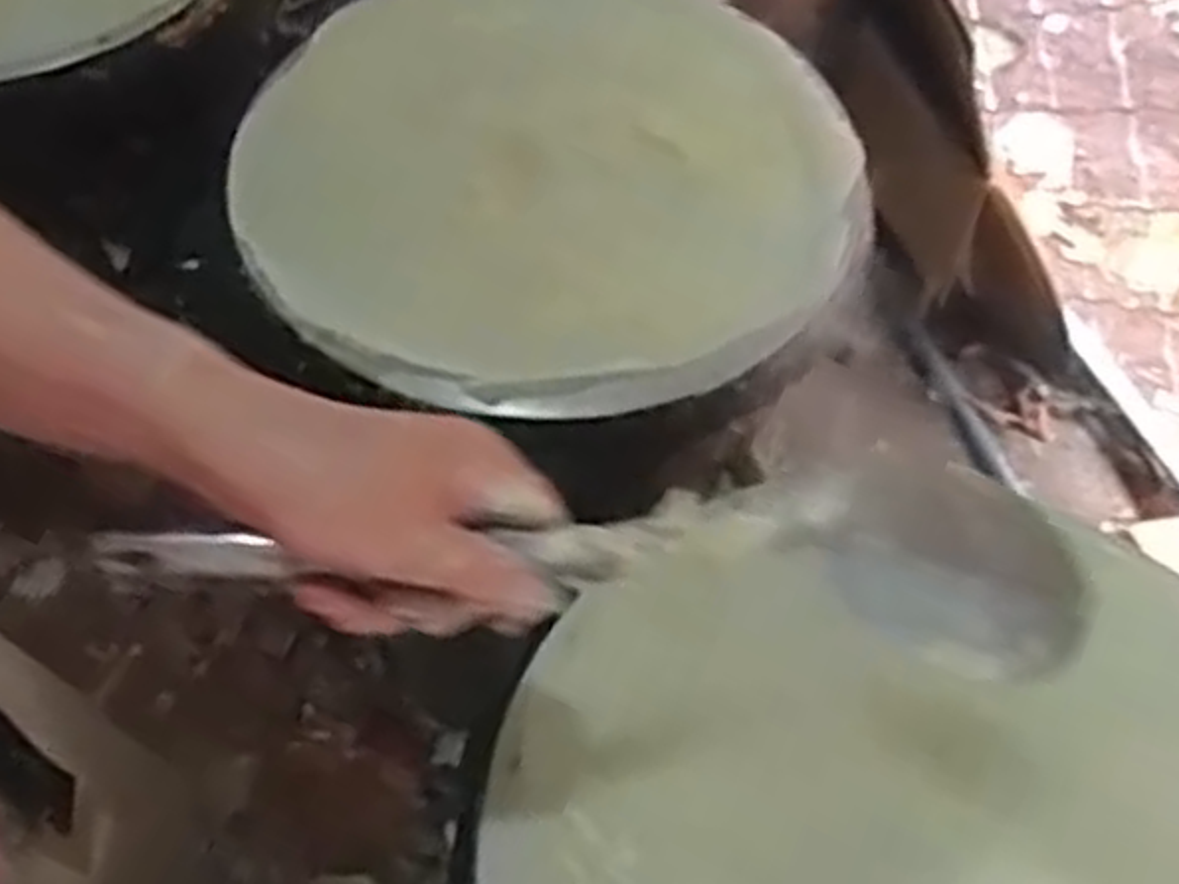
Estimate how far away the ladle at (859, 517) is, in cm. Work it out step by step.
Opposite edges: (96, 536), (1082, 643)
True size ≈ 35.1 cm
Apparent size = √((1082 − 96)² + (643 − 536)²) = 992 px
Focal length ≈ 1310 px
Distance = focal length × true size ÷ apparent size = 1310 × 35.1 ÷ 992 = 46.4 cm
